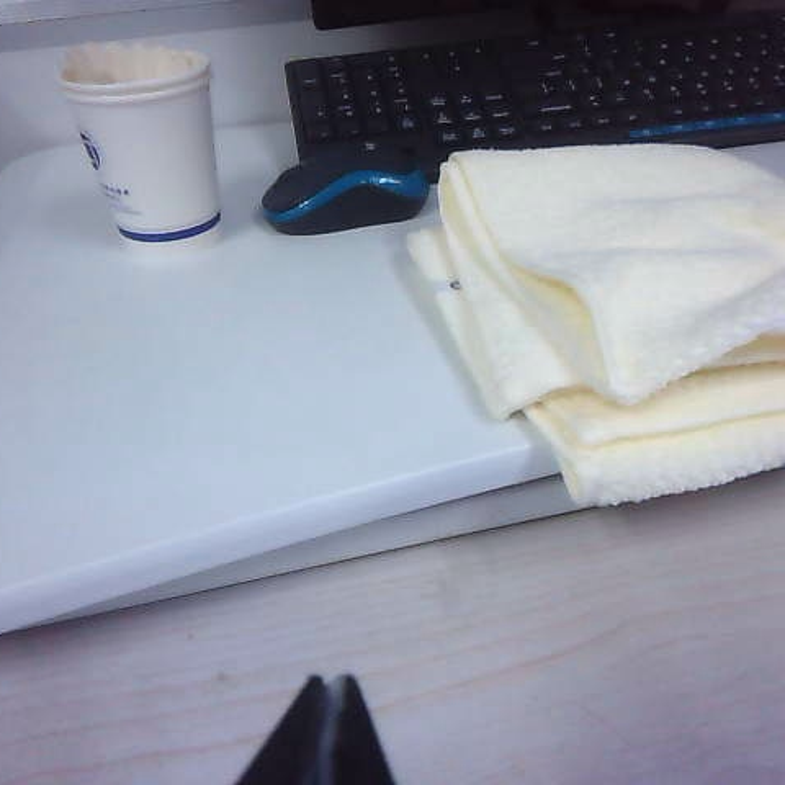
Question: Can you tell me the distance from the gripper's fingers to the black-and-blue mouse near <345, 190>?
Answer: Approximately 13.4 in.

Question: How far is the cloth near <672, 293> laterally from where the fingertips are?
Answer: 4.0 in to the right.

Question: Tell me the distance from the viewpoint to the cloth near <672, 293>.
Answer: Approximately 10.4 in.

